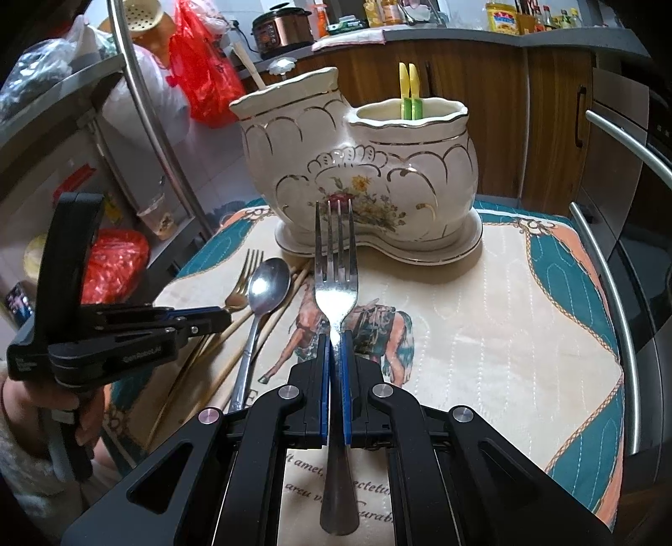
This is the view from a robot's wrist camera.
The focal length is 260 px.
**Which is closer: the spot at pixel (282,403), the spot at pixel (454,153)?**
the spot at pixel (282,403)

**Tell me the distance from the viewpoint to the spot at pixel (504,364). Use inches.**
5.1 inches

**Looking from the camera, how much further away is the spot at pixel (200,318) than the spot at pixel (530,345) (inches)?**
1.8 inches

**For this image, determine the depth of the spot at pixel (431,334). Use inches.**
6.2 inches

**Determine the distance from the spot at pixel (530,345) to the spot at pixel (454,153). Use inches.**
5.1 inches

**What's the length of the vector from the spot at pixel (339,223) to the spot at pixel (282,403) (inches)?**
4.6 inches

